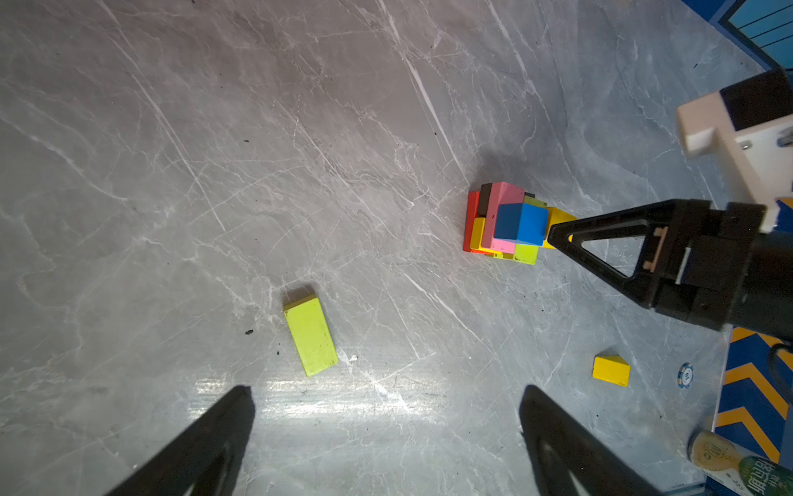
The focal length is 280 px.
the blue cube at (x=521, y=221) or the yellow cube at (x=612, y=369) closer to fingers -> The blue cube
